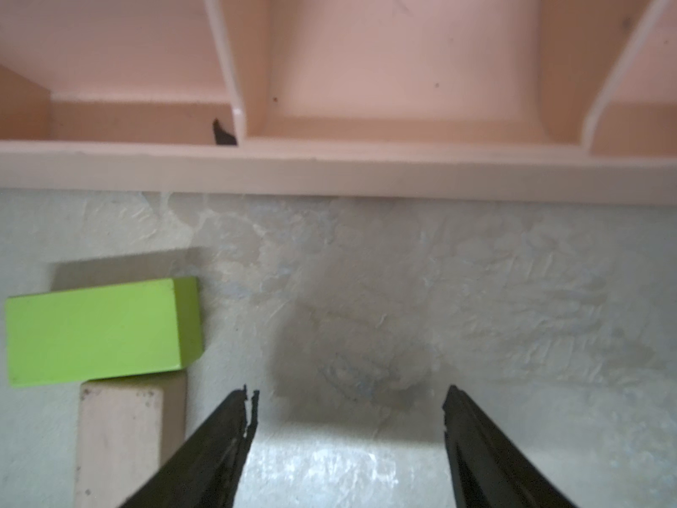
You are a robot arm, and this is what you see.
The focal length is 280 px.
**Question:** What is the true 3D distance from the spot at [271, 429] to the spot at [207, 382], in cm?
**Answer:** 3.1 cm

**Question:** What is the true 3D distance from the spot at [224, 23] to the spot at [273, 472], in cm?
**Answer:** 13.3 cm

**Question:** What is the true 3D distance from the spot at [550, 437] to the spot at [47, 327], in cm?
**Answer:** 18.8 cm

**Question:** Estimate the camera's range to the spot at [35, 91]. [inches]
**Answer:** 3.8 in

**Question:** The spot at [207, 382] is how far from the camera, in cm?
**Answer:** 11.5 cm

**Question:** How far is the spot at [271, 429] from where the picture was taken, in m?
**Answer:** 0.113 m

